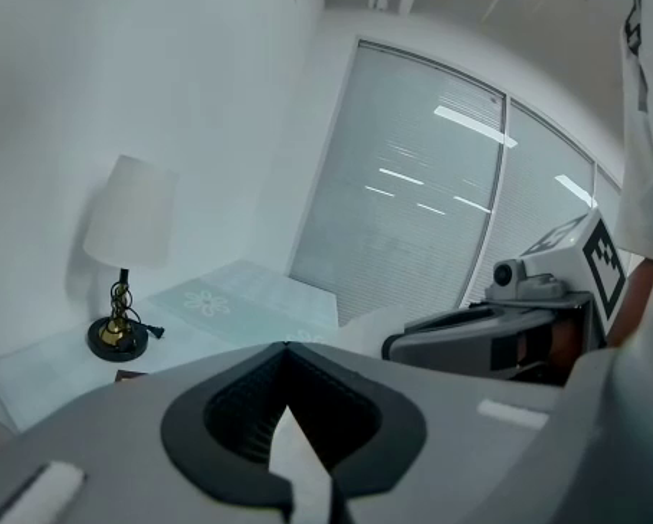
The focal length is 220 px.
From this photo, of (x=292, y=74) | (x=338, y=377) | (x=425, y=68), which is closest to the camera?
(x=338, y=377)

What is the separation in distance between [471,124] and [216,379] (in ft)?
5.729

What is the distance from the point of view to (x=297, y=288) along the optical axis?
1.145m

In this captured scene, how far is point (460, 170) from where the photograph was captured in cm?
120.6

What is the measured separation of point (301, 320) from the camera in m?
0.818

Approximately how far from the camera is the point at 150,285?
515mm

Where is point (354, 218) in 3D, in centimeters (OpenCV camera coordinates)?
(16.6, -25.3, 125.0)

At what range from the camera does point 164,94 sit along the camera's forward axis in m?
0.323

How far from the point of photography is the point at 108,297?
36.2 cm

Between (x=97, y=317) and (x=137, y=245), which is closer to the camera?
(x=137, y=245)

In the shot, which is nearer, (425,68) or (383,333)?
(383,333)

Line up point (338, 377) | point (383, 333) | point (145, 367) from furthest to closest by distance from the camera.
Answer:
1. point (145, 367)
2. point (383, 333)
3. point (338, 377)

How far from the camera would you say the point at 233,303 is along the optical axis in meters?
0.731

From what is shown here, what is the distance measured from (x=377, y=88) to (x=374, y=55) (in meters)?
0.285

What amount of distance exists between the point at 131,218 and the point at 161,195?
62mm

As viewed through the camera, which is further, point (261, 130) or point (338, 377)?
point (261, 130)

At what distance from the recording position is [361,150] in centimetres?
119.2

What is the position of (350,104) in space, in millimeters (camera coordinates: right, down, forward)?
(176, -963, 1151)

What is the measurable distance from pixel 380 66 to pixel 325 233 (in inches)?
46.29

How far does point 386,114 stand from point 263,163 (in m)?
0.809

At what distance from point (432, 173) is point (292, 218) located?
0.884 m

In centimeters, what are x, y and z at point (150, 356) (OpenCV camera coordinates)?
(-36.1, 21.1, 35.3)

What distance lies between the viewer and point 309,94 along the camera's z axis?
1125 millimetres
